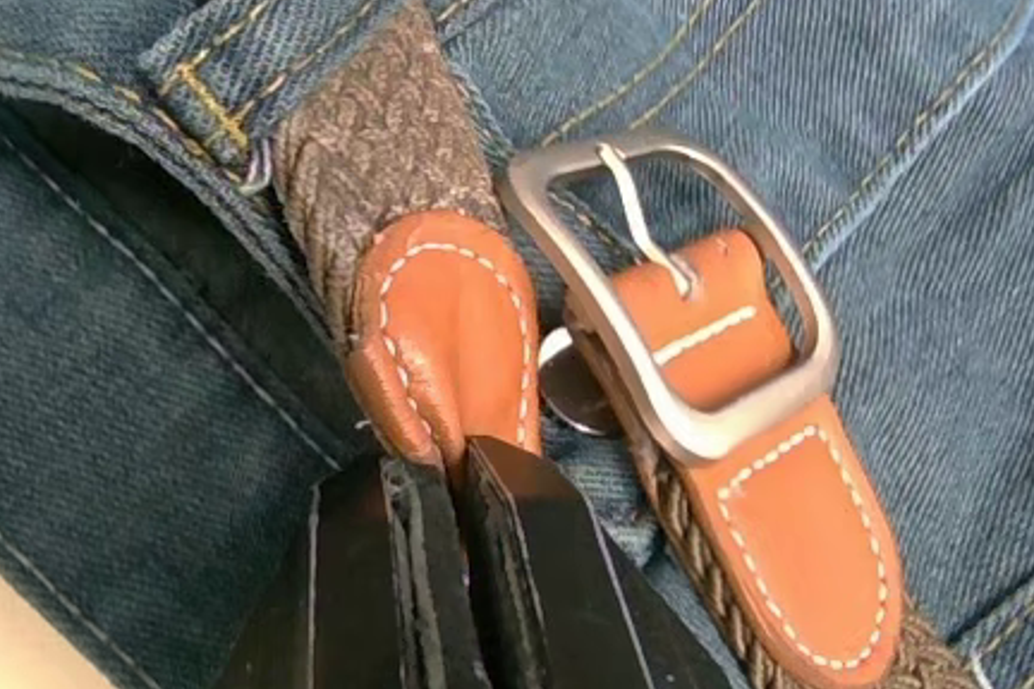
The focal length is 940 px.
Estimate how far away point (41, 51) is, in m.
0.096
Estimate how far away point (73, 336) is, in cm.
10.3
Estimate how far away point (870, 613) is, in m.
0.106
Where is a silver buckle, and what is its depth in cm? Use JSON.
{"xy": [695, 434], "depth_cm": 10.3}
